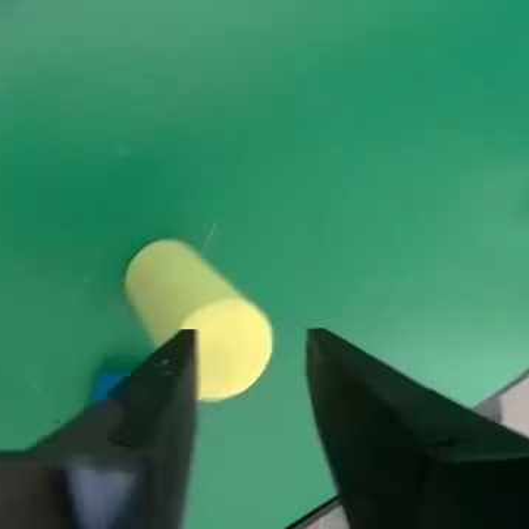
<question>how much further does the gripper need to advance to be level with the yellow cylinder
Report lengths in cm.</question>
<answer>1.0</answer>
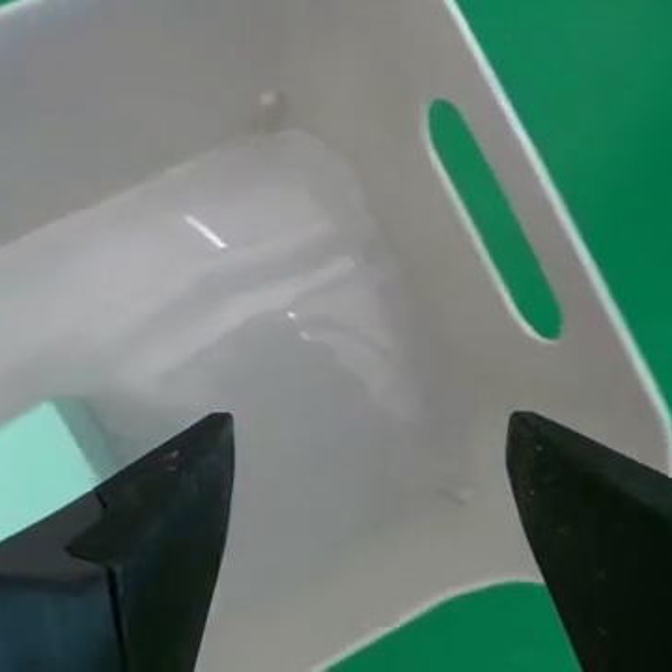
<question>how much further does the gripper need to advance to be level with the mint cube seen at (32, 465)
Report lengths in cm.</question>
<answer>2.9</answer>
